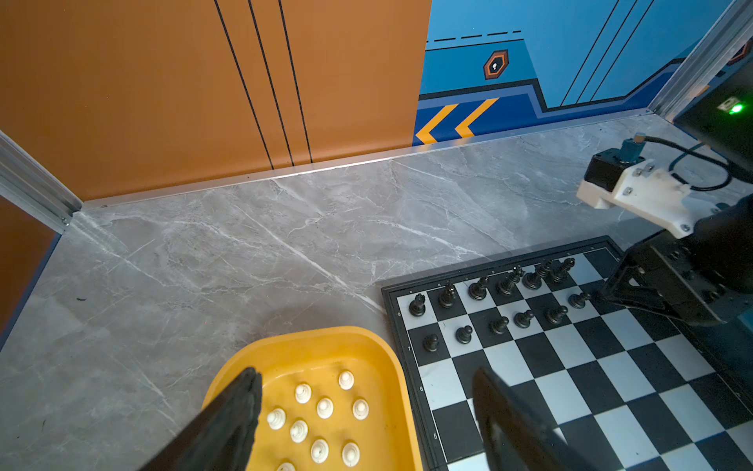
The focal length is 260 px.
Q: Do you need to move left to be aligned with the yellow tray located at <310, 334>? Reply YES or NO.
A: YES
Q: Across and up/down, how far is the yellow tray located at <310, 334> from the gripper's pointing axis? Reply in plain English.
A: To center the yellow tray located at <310, 334> on the tool axis, the gripper moves 2 in to the left and 4 in down.
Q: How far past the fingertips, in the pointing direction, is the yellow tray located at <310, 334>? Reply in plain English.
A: Along where the gripper points, the separation between its tips and the yellow tray located at <310, 334> is 4 in.
